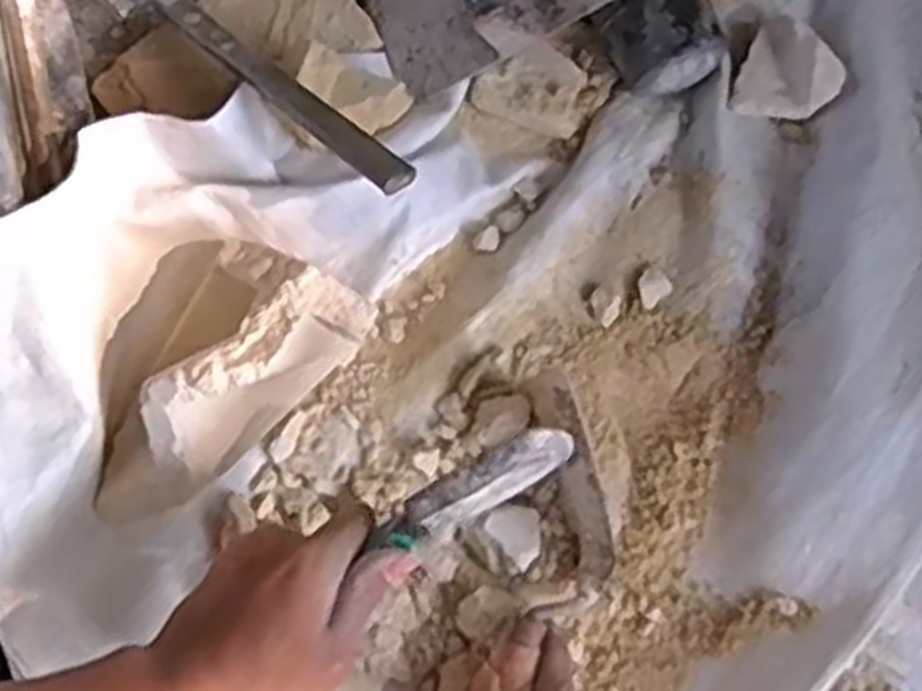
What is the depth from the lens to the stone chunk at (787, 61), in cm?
69.2
